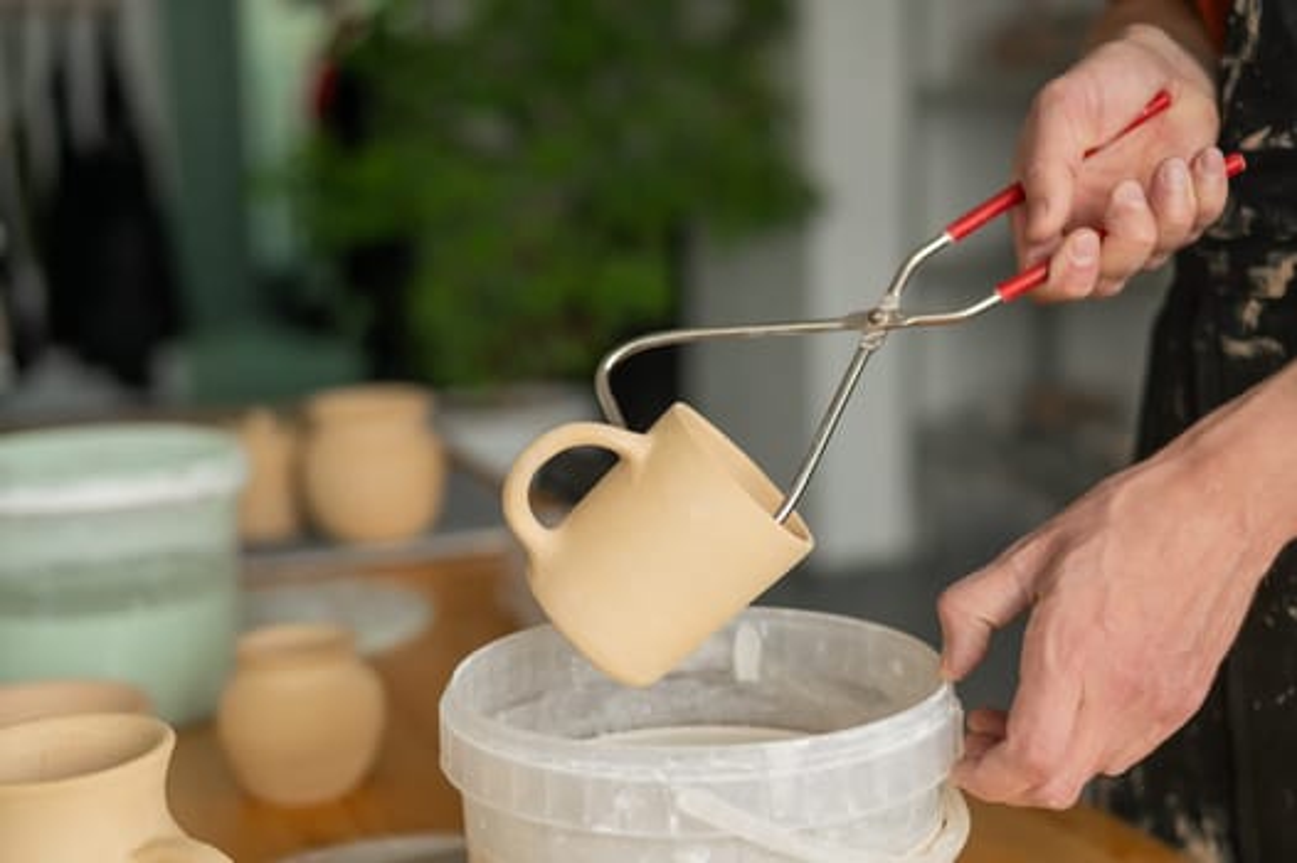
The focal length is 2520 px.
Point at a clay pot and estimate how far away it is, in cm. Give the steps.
Pixel: (302, 713)
Edges: (297, 805), (304, 625)
Apparent size = √((304 − 297)² + (805 − 625)²) = 180 px
Actual size ≈ 8.3 cm
Depth = focal length × actual size / apparent size = 2520 × 8.3 / 180 = 116.2 cm
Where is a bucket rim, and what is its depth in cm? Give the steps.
Pixel: (686, 755)
Edges: (445, 736), (957, 706)
Apparent size = √((957 − 445)² + (736 − 706)²) = 513 px
Actual size ≈ 18.2 cm
Depth = focal length × actual size / apparent size = 2520 × 18.2 / 513 = 89.4 cm
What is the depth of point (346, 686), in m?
1.175
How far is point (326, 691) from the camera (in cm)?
116.8
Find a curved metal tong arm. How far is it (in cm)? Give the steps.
Pixel: (706, 336)
Edges: (595, 376), (864, 311)
Apparent size = √((864 − 595)² + (376 − 311)²) = 277 px
Actual size ≈ 11.0 cm
Depth = focal length × actual size / apparent size = 2520 × 11.0 / 277 = 100.1 cm
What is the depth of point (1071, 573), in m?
0.915
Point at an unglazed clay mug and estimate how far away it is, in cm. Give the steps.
Pixel: (652, 541)
Edges: (528, 580), (782, 499)
Apparent size = √((782 − 528)² + (580 − 499)²) = 267 px
Actual size ≈ 9.8 cm
Depth = focal length × actual size / apparent size = 2520 × 9.8 / 267 = 92.5 cm
